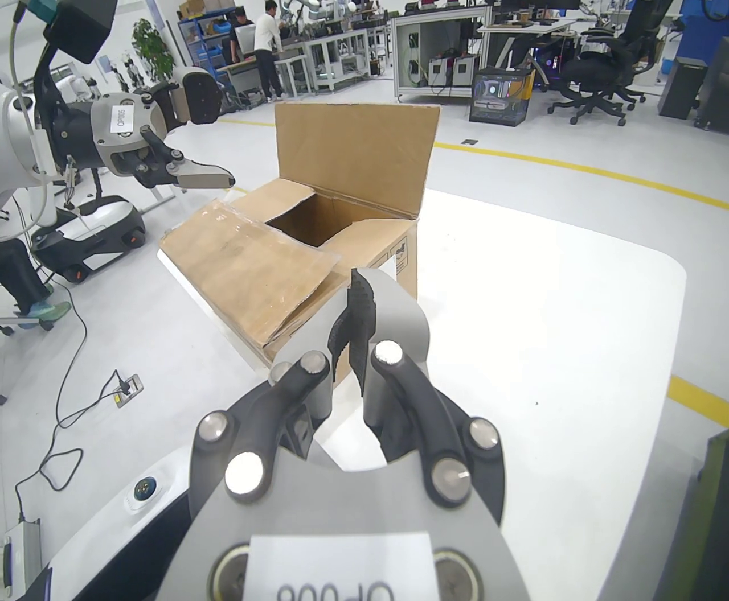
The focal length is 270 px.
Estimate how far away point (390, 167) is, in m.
0.34
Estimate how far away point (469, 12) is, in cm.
259.5
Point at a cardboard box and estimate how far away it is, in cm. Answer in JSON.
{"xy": [266, 257], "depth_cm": 32.8}
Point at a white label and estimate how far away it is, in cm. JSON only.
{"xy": [376, 566], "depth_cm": 4.6}
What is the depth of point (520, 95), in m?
2.34
